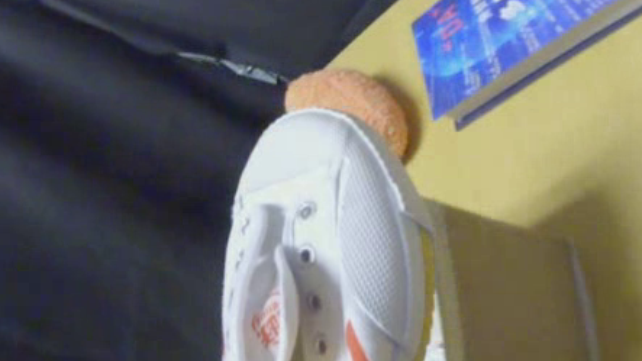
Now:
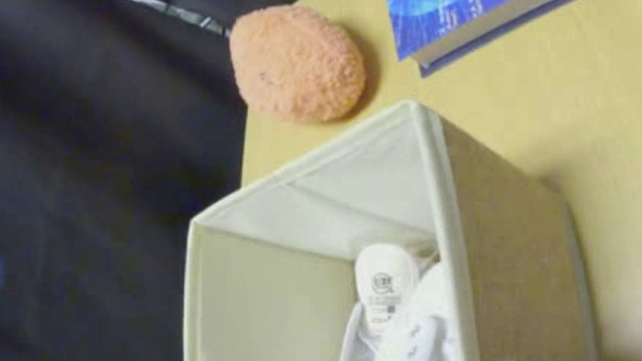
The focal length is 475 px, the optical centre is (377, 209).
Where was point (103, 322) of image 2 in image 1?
[196, 355]
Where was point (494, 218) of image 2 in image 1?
[498, 279]
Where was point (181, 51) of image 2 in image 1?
[243, 105]
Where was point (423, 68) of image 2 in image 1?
[457, 123]
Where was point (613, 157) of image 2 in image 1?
[620, 201]
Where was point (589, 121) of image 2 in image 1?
[599, 169]
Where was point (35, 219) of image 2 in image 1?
[127, 269]
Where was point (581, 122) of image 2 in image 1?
[593, 170]
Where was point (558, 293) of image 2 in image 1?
[564, 328]
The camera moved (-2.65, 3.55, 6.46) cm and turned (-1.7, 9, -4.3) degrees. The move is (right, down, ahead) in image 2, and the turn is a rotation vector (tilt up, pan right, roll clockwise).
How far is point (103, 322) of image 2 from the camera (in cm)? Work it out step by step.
Same point in image 1: (196, 355)
Lens distortion: too large to triangulate
Estimated depth ≈ 52.6 cm
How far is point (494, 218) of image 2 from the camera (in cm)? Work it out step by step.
Same point in image 1: (498, 279)
Lens distortion: too large to triangulate
Estimated depth ≈ 19.5 cm
